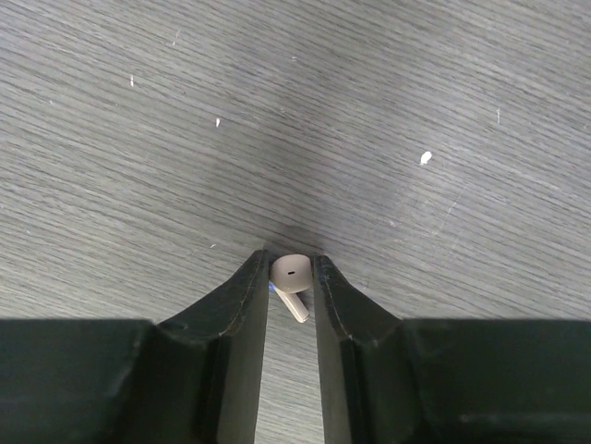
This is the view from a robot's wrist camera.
depth of the spot at (466, 168)
I need it in centimetres.
13.8 centimeters
Give me the range from the camera to the spot at (146, 180). I need it in centimetres.
14.3 centimeters
Estimate, in the real 3D scene, the distance from the spot at (85, 124) to the spot at (256, 332). I need it in centimetres.
10.3 centimeters
